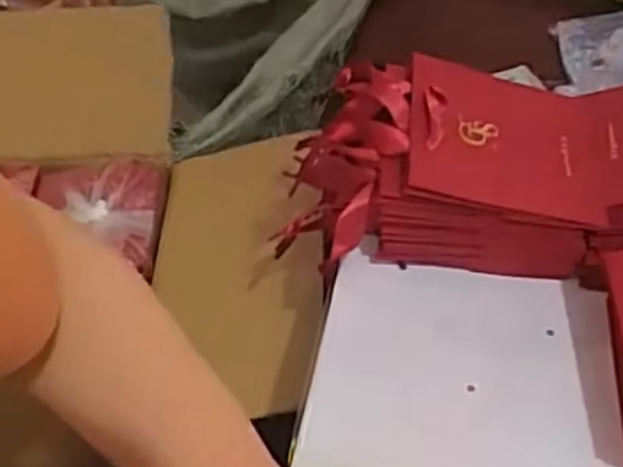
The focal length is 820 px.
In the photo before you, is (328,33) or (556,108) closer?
(556,108)

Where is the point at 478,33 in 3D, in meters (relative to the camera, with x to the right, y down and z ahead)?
(0.228, -0.272, 1.118)

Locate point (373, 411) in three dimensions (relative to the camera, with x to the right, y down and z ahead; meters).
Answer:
(0.041, 0.118, 0.545)

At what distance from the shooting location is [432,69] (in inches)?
25.25

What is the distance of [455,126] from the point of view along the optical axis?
0.59 meters

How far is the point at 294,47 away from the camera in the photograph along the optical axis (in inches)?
41.18

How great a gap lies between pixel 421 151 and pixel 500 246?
9.4cm

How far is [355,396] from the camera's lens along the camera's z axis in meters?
0.56

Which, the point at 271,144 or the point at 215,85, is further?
the point at 215,85

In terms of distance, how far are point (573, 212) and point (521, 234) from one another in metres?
0.04

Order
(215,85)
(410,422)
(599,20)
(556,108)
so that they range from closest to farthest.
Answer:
(410,422)
(556,108)
(599,20)
(215,85)

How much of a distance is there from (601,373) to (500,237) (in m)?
0.12

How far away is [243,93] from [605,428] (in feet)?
2.05

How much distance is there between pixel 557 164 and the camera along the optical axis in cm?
59.5

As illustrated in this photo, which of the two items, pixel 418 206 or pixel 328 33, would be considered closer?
pixel 418 206

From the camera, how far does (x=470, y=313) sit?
0.59 m

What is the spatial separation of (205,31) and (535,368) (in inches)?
36.67

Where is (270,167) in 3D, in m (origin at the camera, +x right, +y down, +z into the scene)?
(-0.048, -0.078, 0.964)

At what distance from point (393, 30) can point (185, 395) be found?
0.88 metres

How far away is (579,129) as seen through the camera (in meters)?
0.65

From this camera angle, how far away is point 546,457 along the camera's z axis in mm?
508

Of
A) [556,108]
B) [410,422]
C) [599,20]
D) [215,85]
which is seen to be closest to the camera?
[410,422]

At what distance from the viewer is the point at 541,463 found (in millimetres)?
504
